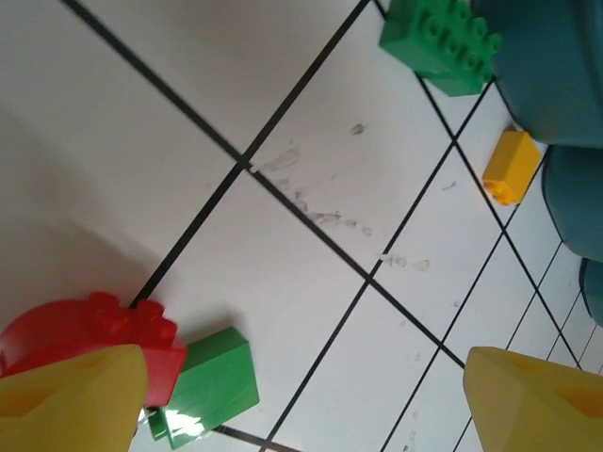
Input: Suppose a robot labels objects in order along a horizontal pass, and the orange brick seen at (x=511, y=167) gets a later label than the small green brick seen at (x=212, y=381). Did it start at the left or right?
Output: left
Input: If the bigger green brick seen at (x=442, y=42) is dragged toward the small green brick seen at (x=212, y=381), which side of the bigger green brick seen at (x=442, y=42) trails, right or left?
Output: right
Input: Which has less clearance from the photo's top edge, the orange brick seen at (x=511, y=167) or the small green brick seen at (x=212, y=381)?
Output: the orange brick
